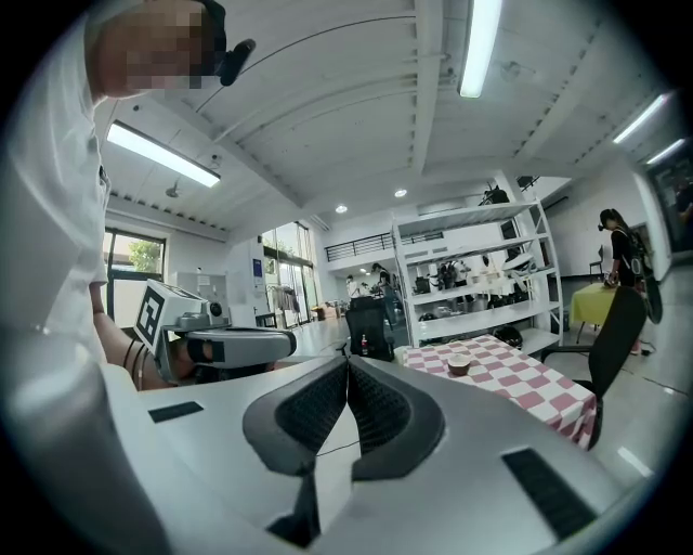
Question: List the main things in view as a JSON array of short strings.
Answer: ["gripper jaws", "second gripper device with a square marker", "person in a white top", "table with a checkered cloth", "small round container", "office chairs", "shelving unit", "ceiling lights", "windows", "people in the background"]

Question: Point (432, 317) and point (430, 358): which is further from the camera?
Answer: point (432, 317)

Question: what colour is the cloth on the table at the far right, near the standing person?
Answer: It's yellow-green.

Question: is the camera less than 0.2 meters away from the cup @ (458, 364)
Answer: no

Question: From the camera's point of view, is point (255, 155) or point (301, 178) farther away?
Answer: point (301, 178)

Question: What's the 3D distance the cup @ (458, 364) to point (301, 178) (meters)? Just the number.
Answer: 2.58

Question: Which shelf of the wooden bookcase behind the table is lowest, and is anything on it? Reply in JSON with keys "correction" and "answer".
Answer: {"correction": "The shelving unit behind the table is a white open rack, not a wooden bookcase.", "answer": "The lowest shelf is the one near the floor, and a dark rounded object is visible there."}

